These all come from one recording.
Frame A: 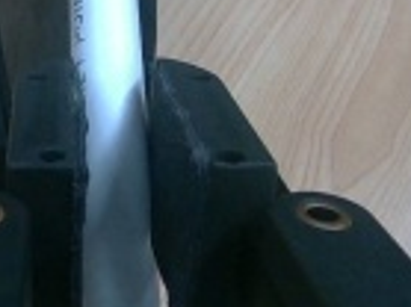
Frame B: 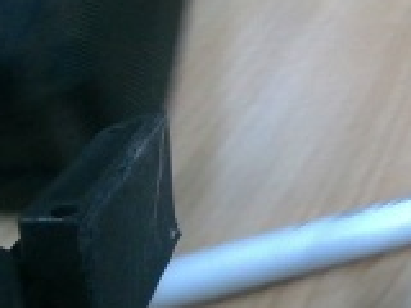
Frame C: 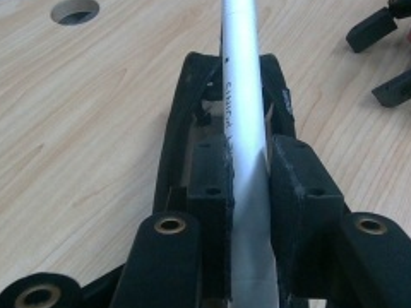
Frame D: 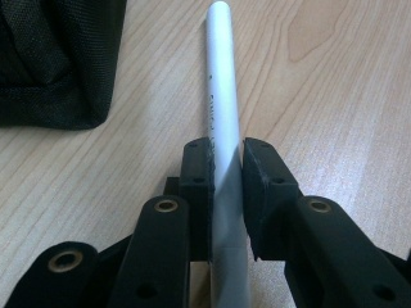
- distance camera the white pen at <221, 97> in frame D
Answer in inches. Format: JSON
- {"answer_in": 4.3}
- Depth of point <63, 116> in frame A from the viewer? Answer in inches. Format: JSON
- {"answer_in": 3.4}
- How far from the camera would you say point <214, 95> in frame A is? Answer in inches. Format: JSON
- {"answer_in": 3.7}
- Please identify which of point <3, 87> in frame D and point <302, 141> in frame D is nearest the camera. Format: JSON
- {"answer": "point <3, 87> in frame D"}
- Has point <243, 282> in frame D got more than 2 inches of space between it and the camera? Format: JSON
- {"answer": true}
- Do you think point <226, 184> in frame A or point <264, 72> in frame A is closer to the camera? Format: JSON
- {"answer": "point <226, 184> in frame A"}
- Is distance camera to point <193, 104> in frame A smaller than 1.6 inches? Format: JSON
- {"answer": false}
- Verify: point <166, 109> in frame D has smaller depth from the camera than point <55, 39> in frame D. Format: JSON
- {"answer": false}
